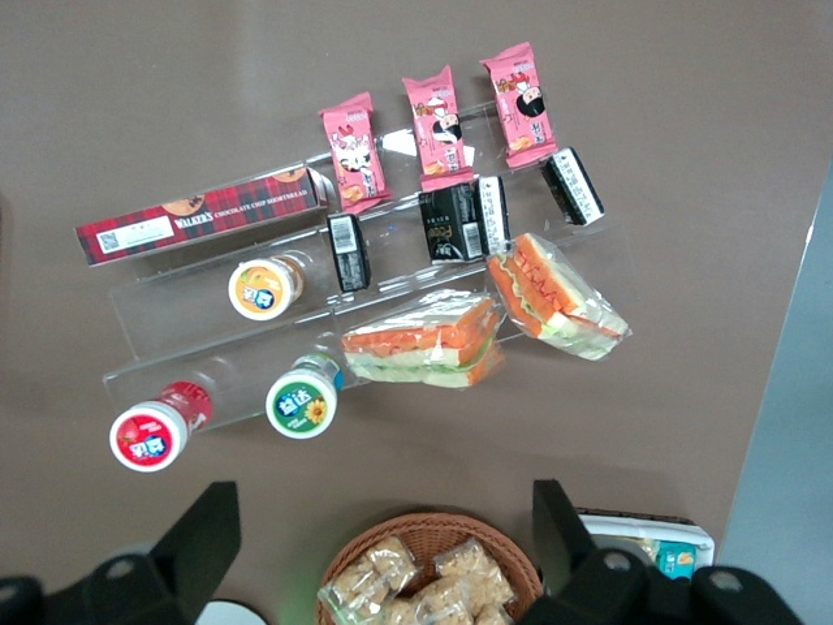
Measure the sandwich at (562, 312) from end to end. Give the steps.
Real span ≈ 13.7 cm
Edge pixels: (507, 254), (603, 356)
Span in the image = sqrt((603 - 507)^2 + (356 - 254)^2) = 140 px
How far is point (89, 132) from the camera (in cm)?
58.1
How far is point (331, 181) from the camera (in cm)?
59.0
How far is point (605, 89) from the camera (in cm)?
59.9
